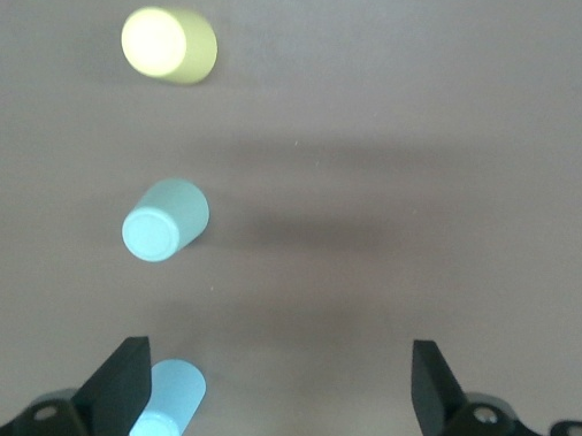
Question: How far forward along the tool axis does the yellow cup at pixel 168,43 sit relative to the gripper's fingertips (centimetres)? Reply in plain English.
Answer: Approximately 23.7 centimeters.

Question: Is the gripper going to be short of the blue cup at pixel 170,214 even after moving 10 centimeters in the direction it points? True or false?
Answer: true

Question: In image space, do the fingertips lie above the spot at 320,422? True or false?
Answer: True.

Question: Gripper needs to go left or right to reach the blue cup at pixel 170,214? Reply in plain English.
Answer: Left.

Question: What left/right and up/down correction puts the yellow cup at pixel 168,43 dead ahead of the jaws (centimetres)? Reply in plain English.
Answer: 11.3 centimeters left and 15.8 centimeters up to line up with the yellow cup at pixel 168,43.

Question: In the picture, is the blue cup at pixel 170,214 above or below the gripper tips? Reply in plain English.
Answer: In the picture, the blue cup at pixel 170,214 is above the gripper tips.

